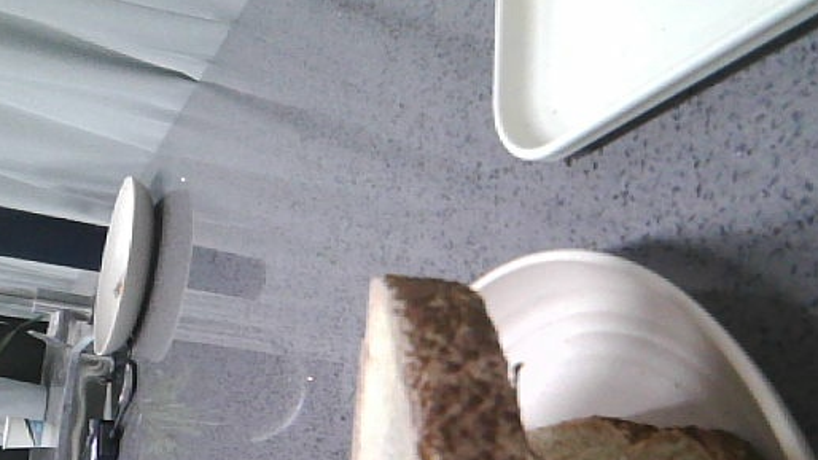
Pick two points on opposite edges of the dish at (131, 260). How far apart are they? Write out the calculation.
Physical size: about 20.5 cm
Edges: (109, 354), (141, 185)
Apparent size = sqrt((141 - 109)^2 + (354 - 185)^2) = 172 px
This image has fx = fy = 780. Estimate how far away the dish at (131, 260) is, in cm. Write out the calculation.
Distance from the camera = focal length * physical size / apparent size = 780 * 20.5 / 172 = 93.0 cm
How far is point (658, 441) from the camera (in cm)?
17.3
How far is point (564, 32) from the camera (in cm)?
26.2
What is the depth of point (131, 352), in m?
0.928
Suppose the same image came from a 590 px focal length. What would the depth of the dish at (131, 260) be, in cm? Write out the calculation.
Distance from the camera = focal length * physical size / apparent size = 590 * 20.5 / 172 = 70.3 cm
